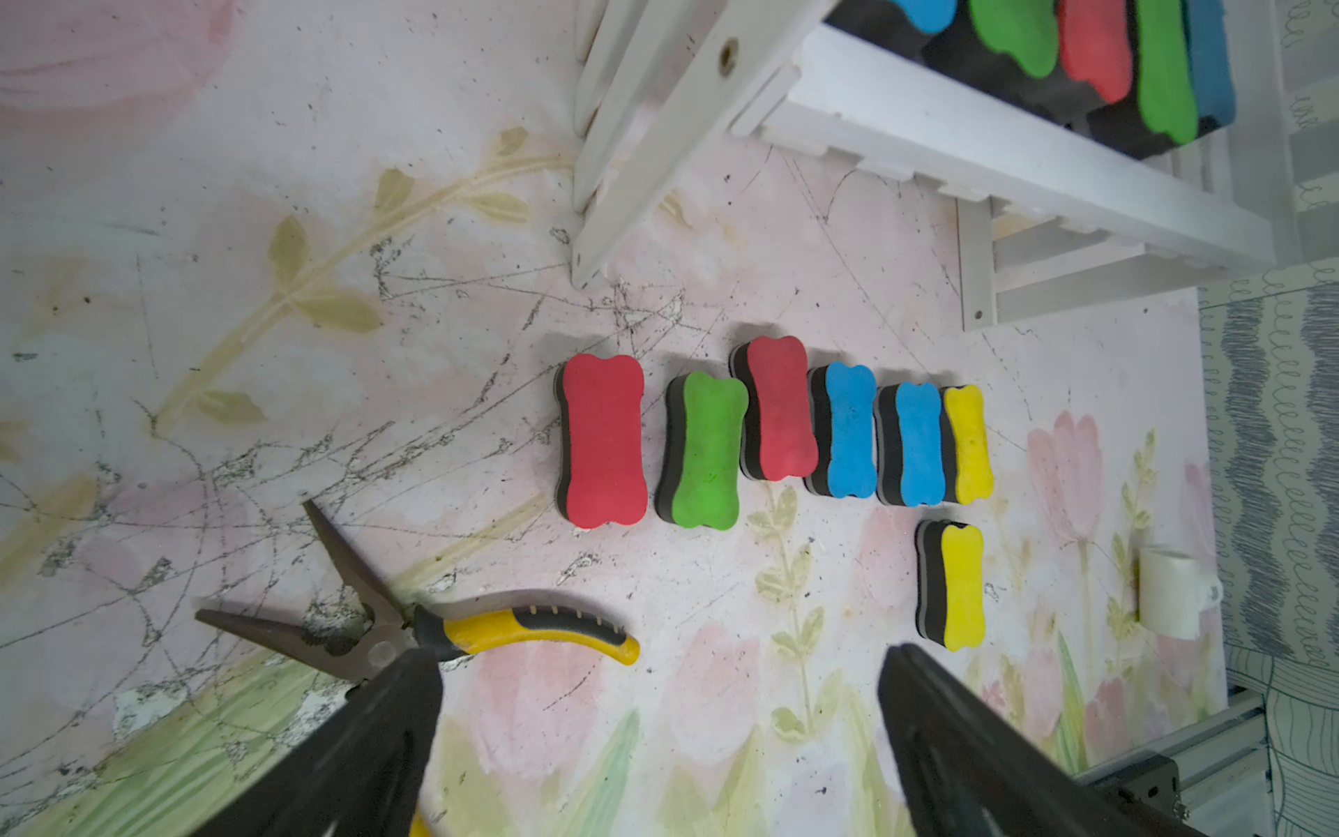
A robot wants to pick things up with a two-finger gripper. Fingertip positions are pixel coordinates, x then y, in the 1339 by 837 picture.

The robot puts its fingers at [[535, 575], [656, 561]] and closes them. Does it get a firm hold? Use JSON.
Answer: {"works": false, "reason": "misses"}

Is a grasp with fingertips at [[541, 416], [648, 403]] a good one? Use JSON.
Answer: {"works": true}

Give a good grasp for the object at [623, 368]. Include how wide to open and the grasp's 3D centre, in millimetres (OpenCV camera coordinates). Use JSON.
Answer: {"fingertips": [[535, 442], [651, 437]], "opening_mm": 56, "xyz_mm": [-30, 14, 222]}

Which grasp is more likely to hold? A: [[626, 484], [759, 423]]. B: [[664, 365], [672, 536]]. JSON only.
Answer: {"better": "B", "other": "blocked"}

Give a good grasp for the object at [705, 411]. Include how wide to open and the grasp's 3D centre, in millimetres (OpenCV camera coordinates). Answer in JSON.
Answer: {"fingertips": [[693, 538], [700, 367]], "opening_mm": 83, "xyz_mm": [19, 21, 243]}

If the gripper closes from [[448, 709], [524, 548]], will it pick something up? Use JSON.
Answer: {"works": true}

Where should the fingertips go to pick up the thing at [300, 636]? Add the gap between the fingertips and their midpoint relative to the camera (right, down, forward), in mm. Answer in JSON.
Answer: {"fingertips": [[429, 675], [478, 573]], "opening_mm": 40, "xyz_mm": [-85, 83, 194]}

